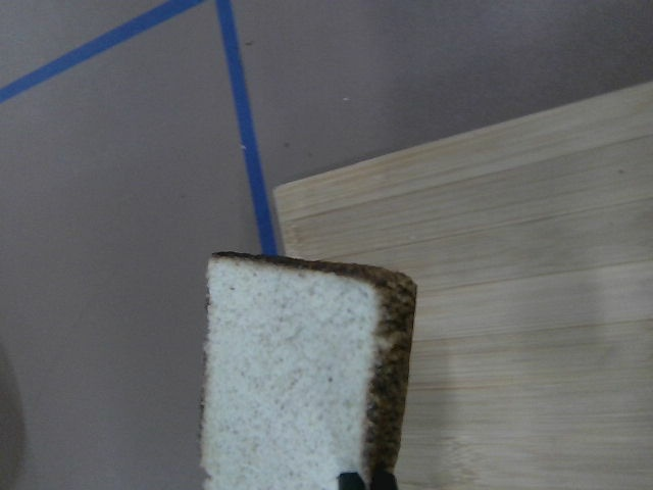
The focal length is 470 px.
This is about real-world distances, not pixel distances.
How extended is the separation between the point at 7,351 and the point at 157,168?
8.69 inches

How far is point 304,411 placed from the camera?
5.43 inches

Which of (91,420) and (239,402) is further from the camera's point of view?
(91,420)

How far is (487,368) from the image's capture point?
21.1 centimetres

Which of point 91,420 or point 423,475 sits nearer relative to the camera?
point 423,475

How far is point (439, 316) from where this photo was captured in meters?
0.218

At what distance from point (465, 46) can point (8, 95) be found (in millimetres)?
335

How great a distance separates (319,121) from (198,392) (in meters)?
0.184

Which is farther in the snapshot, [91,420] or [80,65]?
[91,420]

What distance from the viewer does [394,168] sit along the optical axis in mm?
222

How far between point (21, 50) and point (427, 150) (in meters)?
0.314

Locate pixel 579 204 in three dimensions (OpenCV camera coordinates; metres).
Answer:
(0.103, -0.016, 0.192)

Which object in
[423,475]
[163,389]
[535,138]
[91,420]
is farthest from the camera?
[91,420]

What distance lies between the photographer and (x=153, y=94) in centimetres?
29.4

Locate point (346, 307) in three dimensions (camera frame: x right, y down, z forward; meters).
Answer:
(0.005, 0.018, 0.132)

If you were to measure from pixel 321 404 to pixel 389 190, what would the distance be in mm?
118

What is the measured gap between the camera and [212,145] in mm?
279

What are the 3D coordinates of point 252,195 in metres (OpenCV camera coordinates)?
(-0.043, -0.028, 0.270)

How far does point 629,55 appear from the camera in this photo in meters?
0.189

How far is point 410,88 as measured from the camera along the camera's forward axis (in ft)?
0.746

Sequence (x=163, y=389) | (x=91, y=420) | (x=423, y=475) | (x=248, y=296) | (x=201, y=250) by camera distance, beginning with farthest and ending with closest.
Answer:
(x=91, y=420) > (x=163, y=389) > (x=201, y=250) > (x=423, y=475) > (x=248, y=296)

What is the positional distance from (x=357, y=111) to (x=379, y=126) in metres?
0.014

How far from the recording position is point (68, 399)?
355 mm
